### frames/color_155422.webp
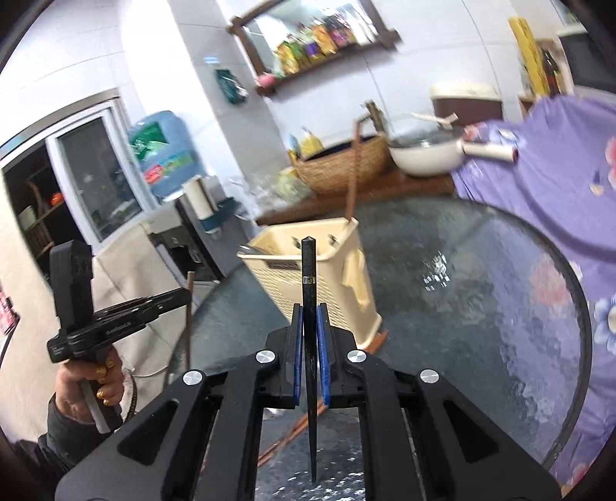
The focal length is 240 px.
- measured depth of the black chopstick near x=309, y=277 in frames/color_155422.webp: 11.6 cm.
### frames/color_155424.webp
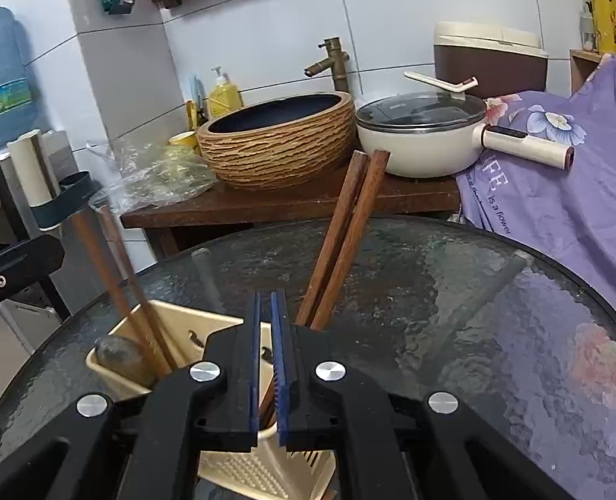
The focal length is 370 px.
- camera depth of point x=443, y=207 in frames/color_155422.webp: 49.8 cm.
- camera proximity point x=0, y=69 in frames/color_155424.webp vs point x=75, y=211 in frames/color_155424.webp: Point x=0, y=69 in frames/color_155424.webp.
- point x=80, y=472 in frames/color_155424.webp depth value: 4.9 cm.
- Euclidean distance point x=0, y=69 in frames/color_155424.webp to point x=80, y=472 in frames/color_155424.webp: 101.0 cm.
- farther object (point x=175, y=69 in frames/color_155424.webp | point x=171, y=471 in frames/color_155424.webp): Point x=175, y=69 in frames/color_155424.webp.
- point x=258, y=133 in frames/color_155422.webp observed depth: 107.9 cm.
